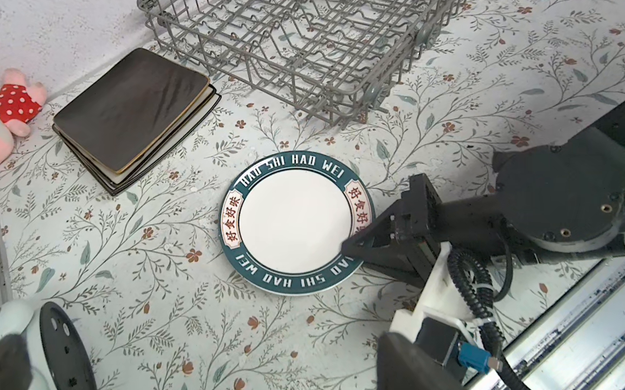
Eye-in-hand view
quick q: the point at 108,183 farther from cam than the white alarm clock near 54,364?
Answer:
Yes.
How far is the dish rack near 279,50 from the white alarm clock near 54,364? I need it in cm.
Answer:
Roughly 54.1 centimeters in a straight line.
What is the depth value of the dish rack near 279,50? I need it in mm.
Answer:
Close to 634 millimeters.
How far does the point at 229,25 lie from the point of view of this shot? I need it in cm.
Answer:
Roughly 68.0 centimeters from the viewpoint.
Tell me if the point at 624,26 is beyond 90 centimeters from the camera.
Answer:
No.
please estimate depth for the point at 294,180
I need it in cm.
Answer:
Approximately 48.5 centimeters.
